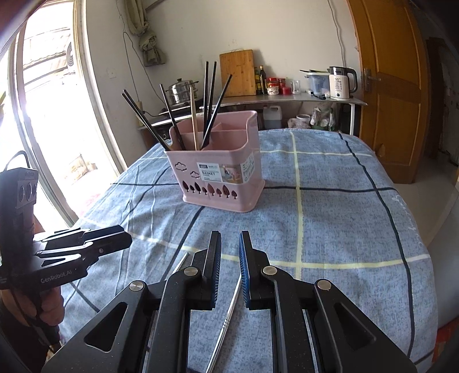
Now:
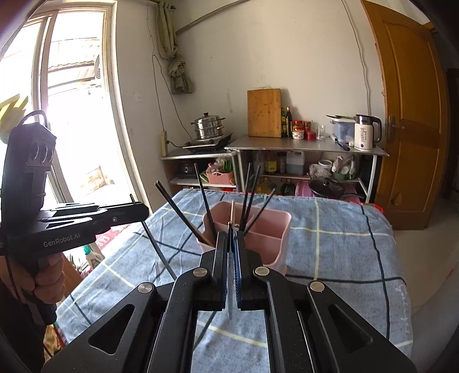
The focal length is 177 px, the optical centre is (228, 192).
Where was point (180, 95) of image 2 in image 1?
[153, 67]
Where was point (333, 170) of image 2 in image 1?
[312, 123]
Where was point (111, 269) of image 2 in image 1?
[88, 219]
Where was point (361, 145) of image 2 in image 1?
[337, 94]
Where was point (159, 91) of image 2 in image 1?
[131, 64]
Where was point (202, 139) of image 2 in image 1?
[177, 103]
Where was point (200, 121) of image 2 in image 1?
[174, 86]
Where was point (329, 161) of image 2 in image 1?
[307, 115]
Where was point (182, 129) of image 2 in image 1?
[157, 99]
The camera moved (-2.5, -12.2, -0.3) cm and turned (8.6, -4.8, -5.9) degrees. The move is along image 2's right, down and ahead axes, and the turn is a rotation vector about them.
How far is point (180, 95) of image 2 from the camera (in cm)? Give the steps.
In image 1: (153, 67)
Lens distortion: too large to triangulate
Depth by eye ≈ 160.3 cm
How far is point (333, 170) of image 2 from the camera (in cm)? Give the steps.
In image 1: (312, 123)
Lens distortion: too large to triangulate
Depth by eye ≈ 128.6 cm
